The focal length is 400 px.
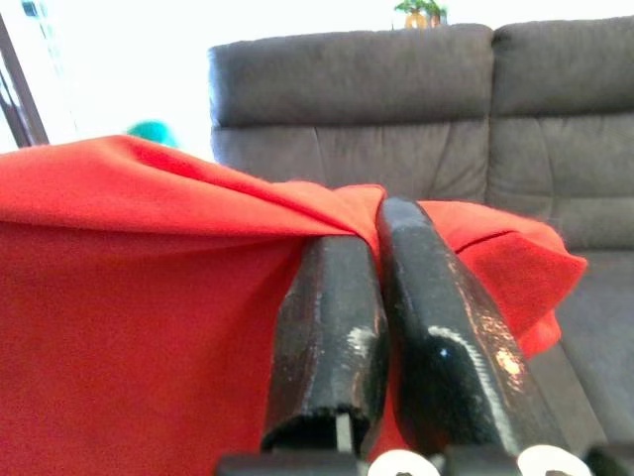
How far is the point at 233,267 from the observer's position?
0.090m

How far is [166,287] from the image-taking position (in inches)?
3.72

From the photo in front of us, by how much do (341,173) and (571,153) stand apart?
0.520 m

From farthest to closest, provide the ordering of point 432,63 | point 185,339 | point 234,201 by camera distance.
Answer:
point 432,63 > point 185,339 > point 234,201

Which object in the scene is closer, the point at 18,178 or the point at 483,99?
the point at 18,178

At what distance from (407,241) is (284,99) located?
0.906 meters

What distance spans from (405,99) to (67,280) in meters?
0.905

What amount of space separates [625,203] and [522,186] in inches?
8.80

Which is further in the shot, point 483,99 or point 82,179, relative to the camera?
point 483,99

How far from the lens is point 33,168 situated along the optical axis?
82mm

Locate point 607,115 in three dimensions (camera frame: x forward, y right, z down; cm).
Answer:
(89.5, 65.0, -26.2)

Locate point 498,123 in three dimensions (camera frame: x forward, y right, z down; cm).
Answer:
(93.3, 42.4, -25.4)

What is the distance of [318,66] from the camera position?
89.4cm

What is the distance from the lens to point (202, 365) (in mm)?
101

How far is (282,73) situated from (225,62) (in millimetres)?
137

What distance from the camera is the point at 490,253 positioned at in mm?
87

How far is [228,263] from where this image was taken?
0.293 feet

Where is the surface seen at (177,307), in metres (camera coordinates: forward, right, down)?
(0.097, -0.033, 0.018)

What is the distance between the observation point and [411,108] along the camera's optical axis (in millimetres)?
915

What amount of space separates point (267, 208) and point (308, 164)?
87.3cm

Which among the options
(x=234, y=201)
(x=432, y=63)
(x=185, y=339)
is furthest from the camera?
(x=432, y=63)

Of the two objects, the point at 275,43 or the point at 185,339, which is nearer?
the point at 185,339

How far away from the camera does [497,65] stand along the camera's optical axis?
89.9 centimetres
